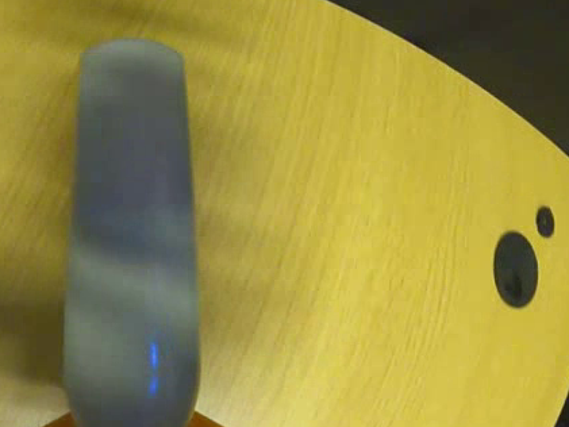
In the actual world, point (x=404, y=104) is how far from point (x=65, y=141)? The vector from point (x=404, y=104) to point (x=65, y=141) has a length of 19.7 centimeters.
Check whether the distance from the camera to point (x=489, y=243) is below 50 centimeters. Yes.
Report the depth value at point (x=65, y=141). The range from the camera to point (x=65, y=141) is 17.2 centimeters.
distance camera point (x=338, y=361) Looking through the camera, point (x=338, y=361) is about 19.9 centimeters away.
Which is farther away in this picture, point (x=404, y=104) or point (x=273, y=119)? Between point (x=404, y=104) and point (x=273, y=119), the one lying at greater depth is point (x=404, y=104).
Give the depth of point (x=310, y=196) relative to the camera. The camera's distance to point (x=310, y=196) comes out to 21.2 centimeters.
I want to know how far point (x=489, y=243) is from point (x=338, y=361). A straight line from point (x=489, y=243) to point (x=338, y=361) would be 13.6 centimeters long.
